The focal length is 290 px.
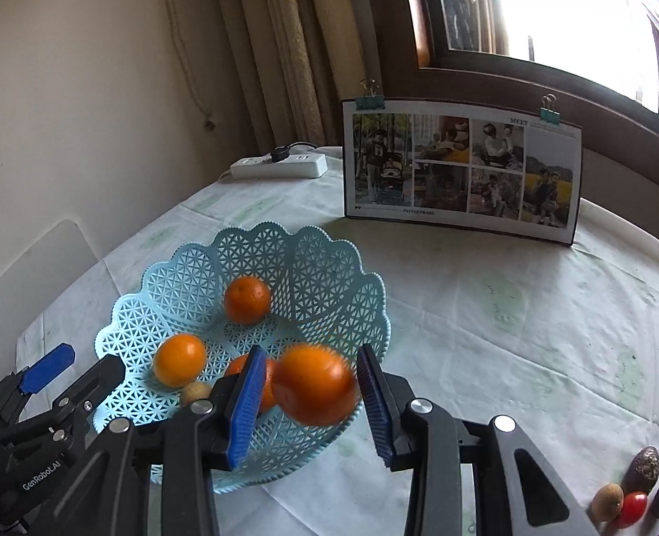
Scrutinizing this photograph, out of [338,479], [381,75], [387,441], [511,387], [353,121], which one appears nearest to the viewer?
[387,441]

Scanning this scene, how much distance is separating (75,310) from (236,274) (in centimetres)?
27.7

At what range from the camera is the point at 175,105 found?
614mm

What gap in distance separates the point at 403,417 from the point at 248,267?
20.7 cm

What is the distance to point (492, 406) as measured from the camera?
149 millimetres

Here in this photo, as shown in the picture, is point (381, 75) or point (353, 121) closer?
point (353, 121)

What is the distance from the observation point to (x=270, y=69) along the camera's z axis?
0.643 meters

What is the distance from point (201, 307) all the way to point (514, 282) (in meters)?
0.291

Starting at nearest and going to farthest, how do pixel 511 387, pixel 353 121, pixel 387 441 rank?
pixel 387 441
pixel 511 387
pixel 353 121

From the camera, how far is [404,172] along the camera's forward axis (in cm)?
30.0

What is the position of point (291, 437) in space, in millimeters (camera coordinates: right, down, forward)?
(-20, 94, 137)

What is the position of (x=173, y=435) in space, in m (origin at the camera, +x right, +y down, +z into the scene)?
(-0.040, 0.044, 0.057)

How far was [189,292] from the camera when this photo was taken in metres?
0.238

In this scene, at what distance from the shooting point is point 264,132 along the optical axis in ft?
2.576

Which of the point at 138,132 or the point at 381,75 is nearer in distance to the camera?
the point at 138,132

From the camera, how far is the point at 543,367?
15.9 centimetres

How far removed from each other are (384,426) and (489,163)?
29.3cm

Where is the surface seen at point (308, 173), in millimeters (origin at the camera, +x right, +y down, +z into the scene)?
(-33, -158, 456)

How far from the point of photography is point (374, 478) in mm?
130

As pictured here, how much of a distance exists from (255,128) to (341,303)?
0.763m

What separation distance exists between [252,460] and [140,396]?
102 mm

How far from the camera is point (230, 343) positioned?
21.6 cm

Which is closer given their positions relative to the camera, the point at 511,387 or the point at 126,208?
the point at 511,387
